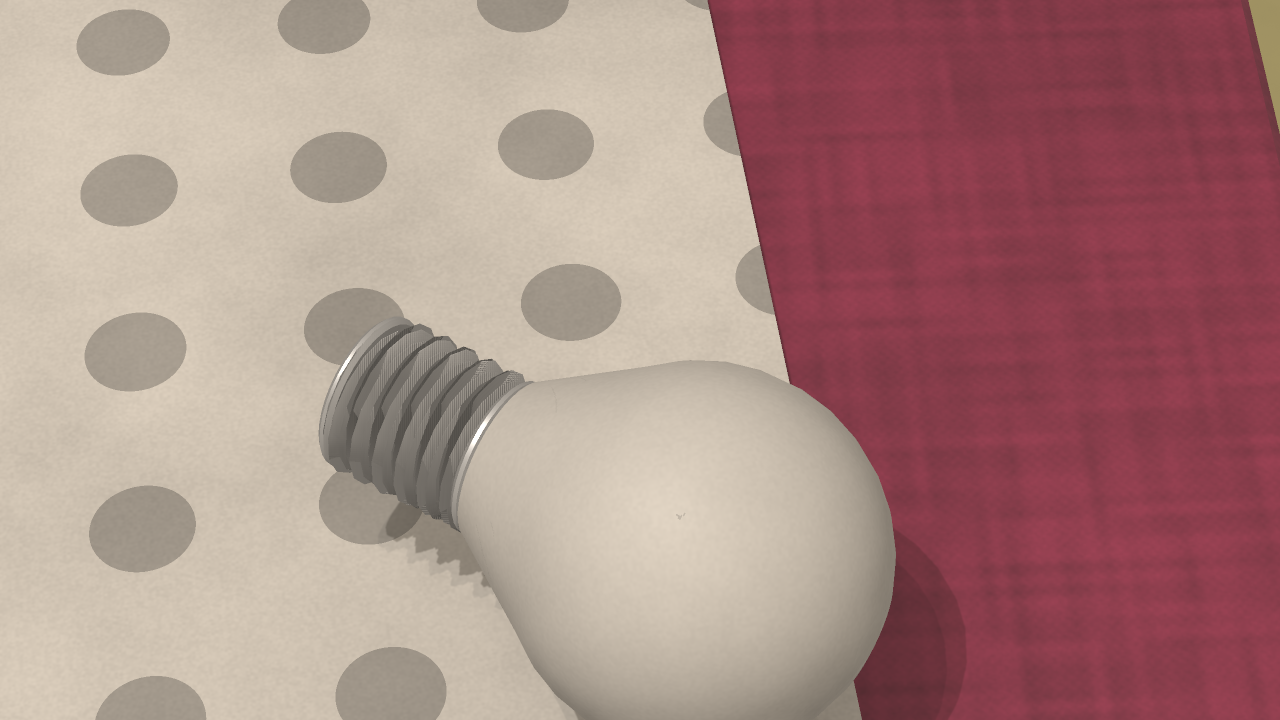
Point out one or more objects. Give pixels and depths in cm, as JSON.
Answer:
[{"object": "bulb", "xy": [636, 520], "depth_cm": 40.8}]

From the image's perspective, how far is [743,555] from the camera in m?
0.406

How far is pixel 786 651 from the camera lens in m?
0.411

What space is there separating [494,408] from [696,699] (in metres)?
0.055

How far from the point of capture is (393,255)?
509 mm

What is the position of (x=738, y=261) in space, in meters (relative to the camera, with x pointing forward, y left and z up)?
(0.507, -0.017, 0.017)

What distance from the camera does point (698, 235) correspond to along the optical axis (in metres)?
0.511

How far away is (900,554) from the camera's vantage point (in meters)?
0.471

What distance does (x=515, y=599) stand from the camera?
1.390 feet

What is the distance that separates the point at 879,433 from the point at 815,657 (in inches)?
3.12

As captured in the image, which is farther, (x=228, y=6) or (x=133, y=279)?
(x=228, y=6)

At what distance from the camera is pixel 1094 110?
0.531 metres

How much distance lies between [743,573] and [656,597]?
0.012m

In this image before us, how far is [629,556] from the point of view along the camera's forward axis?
40.7cm

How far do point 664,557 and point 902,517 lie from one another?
79 mm

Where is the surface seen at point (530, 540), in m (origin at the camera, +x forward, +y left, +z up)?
(0.418, 0.015, -0.025)

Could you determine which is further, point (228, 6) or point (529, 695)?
point (228, 6)

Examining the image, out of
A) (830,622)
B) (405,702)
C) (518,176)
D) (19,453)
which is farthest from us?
(518,176)
